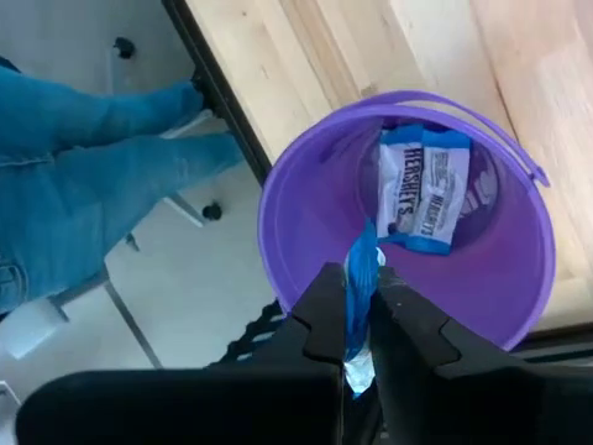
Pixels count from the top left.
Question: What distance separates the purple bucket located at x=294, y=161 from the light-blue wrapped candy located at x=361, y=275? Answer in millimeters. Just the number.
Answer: 119

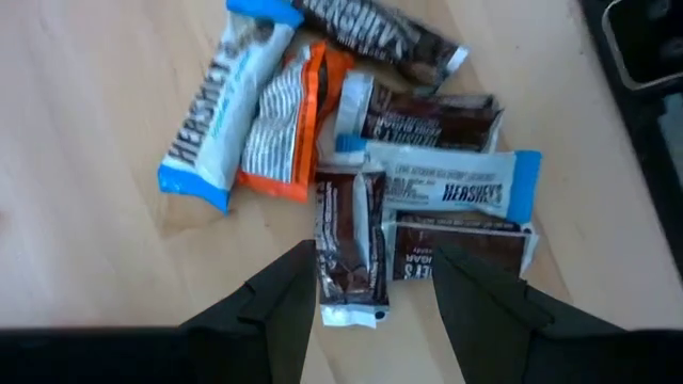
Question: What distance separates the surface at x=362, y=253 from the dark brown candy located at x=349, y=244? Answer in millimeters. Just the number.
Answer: 6

